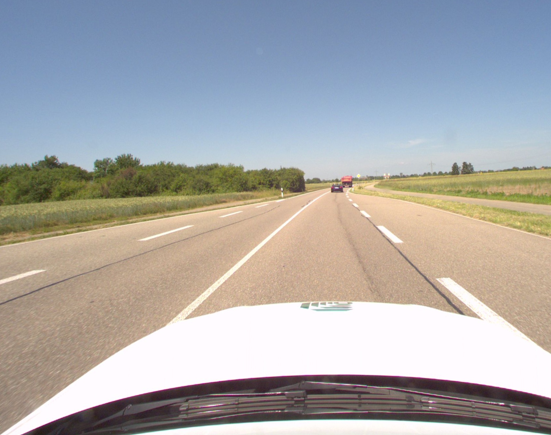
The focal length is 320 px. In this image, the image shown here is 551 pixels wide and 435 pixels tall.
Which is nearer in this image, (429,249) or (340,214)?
(429,249)

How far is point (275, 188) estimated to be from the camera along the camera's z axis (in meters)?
64.4

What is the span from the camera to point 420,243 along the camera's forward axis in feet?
24.4

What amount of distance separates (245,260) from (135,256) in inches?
104

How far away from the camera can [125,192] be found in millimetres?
54303

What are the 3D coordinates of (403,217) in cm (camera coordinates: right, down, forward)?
(532, 4, 1261)

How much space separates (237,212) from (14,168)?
77.7 m

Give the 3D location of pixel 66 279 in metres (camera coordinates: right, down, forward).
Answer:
(-3.36, 0.95, 5.96)

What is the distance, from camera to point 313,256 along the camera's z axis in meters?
6.73

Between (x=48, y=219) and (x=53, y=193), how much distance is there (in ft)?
141

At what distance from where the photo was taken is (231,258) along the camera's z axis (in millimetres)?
6956

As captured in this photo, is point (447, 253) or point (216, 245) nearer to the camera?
point (447, 253)

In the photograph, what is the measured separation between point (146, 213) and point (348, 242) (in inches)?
924

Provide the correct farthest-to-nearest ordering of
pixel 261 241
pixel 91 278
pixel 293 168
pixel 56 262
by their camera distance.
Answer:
1. pixel 293 168
2. pixel 261 241
3. pixel 56 262
4. pixel 91 278

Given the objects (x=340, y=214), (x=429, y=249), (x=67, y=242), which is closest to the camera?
(x=429, y=249)

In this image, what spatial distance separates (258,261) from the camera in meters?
6.52

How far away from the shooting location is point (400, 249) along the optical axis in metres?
6.92

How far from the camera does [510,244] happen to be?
6.70 meters

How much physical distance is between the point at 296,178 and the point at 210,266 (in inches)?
2604

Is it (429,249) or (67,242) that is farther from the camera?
(67,242)

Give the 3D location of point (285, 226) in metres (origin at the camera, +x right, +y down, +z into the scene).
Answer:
(0.41, 0.30, 11.26)

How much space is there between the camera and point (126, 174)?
2163 inches

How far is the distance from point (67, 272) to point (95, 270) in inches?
18.1
